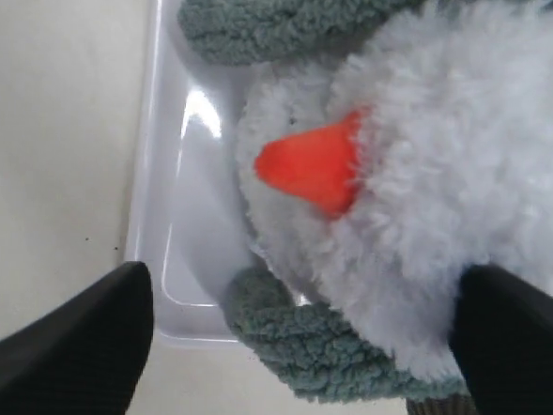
Question: What's the camera-distance offset of pixel x=6, y=184 beyond pixel x=495, y=185? Tell me briefly.
Answer: The front-to-back separation from pixel x=495, y=185 back to pixel x=6, y=184 is 108 millimetres.

Question: What's the depth of pixel x=455, y=251 in this frame? Tell me briefly.
Answer: Seen from the camera, pixel x=455, y=251 lies at a depth of 110 millimetres.

Question: How far does pixel x=495, y=185 sit from pixel x=102, y=59? Tell me briefly.
Answer: Pixel x=495, y=185 lies at a distance from pixel x=102, y=59 of about 183 millimetres.

Question: How far is pixel x=452, y=164 to pixel x=481, y=384? Tell me briefly.
Answer: Going straight from pixel x=452, y=164 to pixel x=481, y=384 covers 49 millimetres.

Question: What distance is pixel x=499, y=199 from the camera at? Tell me briefly.
Answer: The distance between the lens and pixel x=499, y=199 is 107 millimetres.

